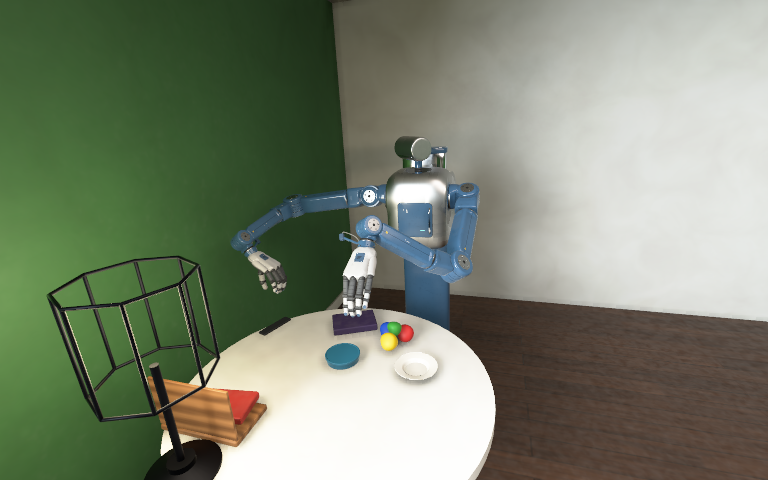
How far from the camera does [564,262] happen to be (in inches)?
131.04

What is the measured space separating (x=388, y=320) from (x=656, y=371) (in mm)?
1982

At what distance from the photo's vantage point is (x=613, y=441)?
6.580ft

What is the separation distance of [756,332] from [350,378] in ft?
10.970

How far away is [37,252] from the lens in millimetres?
1214

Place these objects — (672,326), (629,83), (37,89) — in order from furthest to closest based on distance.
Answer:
(672,326) > (629,83) > (37,89)

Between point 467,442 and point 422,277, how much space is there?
1134 mm

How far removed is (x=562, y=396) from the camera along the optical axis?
2.338m

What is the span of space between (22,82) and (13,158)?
242 mm

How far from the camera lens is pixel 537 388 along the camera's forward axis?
7.927ft

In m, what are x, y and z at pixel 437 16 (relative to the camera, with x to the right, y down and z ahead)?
(0.436, -1.821, 3.004)

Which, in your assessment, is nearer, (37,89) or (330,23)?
(37,89)

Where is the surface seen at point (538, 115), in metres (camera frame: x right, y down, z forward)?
(1.266, -1.020, 3.020)

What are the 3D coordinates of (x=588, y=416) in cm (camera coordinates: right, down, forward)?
(120.8, 104.2, 217.6)

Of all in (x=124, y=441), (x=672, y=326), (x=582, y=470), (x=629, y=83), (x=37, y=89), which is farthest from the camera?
(x=672, y=326)

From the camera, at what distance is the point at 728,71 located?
8.522ft

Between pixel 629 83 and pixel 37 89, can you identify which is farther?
pixel 629 83

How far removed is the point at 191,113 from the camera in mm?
1795

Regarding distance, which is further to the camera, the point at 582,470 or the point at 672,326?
the point at 672,326

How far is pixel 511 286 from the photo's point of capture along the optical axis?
3.540 meters

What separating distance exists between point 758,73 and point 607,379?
2.362 m

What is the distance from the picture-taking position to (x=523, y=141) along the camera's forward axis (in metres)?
3.113

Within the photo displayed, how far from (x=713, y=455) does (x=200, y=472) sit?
241.7cm
